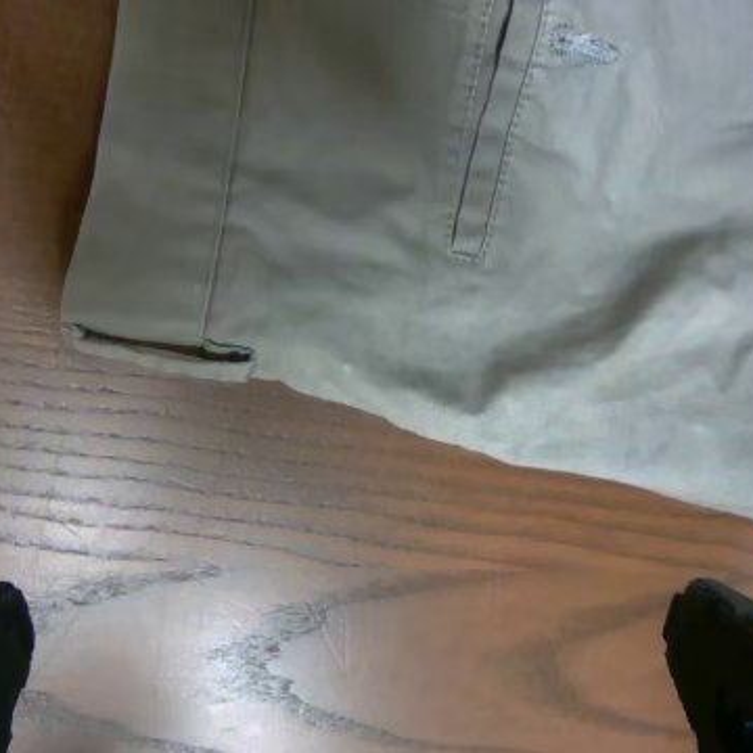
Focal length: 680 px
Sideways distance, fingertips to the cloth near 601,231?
It's 8.6 cm to the right.
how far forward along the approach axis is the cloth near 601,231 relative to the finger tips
Still 16.0 cm.
